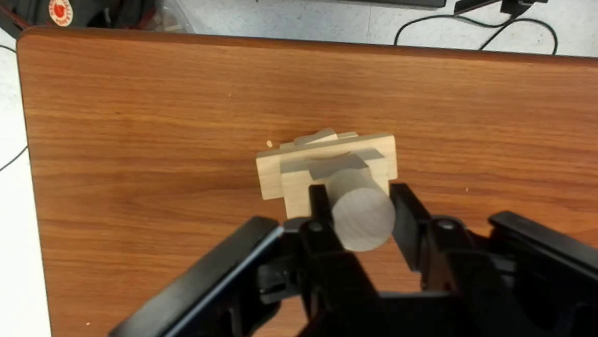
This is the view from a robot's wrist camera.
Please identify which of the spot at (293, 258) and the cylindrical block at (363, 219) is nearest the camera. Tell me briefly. The closer one is the spot at (293, 258).
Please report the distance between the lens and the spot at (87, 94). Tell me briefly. Around 288 millimetres.
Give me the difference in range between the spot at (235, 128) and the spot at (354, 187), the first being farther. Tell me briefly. Looks like 139 millimetres.
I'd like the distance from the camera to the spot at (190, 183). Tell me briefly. Roughly 306 millimetres.
